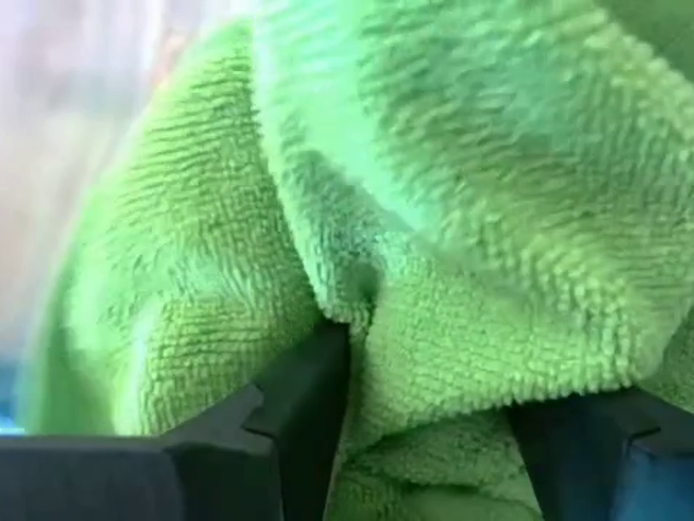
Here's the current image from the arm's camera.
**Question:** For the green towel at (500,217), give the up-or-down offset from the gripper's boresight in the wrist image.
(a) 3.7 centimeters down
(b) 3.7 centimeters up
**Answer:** b

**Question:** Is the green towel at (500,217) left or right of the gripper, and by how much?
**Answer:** 0.8 centimeters right.

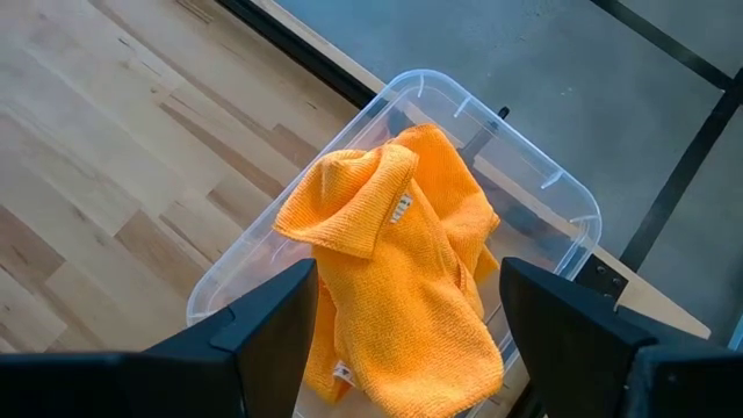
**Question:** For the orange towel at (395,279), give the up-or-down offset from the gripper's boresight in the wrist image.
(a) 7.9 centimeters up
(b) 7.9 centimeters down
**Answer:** b

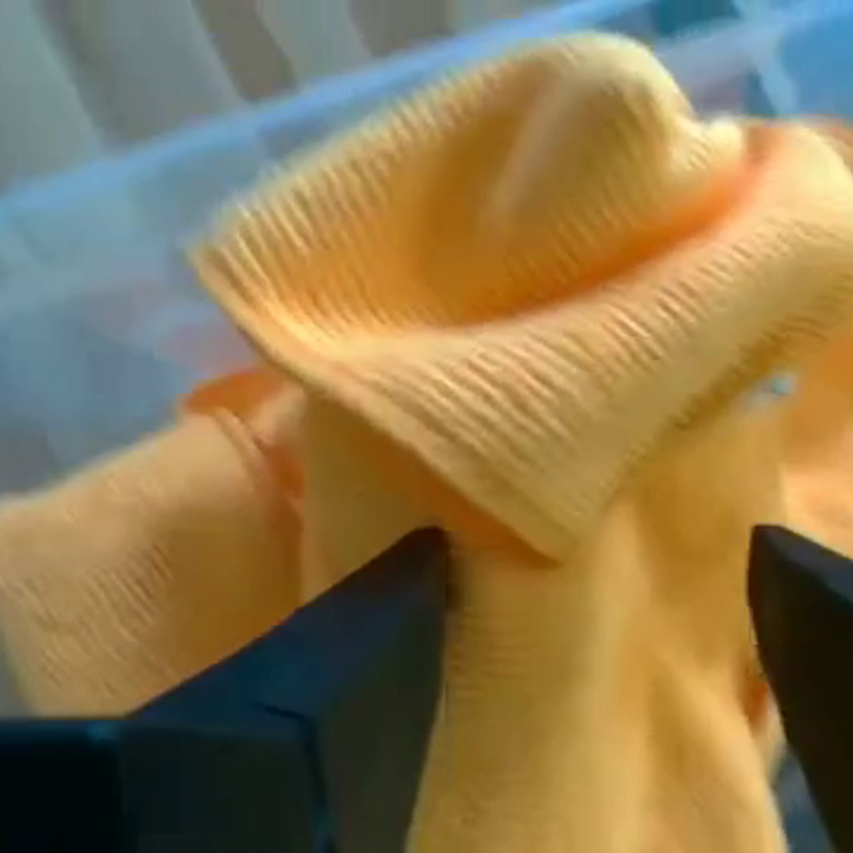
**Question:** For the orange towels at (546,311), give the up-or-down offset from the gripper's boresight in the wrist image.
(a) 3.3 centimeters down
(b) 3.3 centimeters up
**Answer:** b

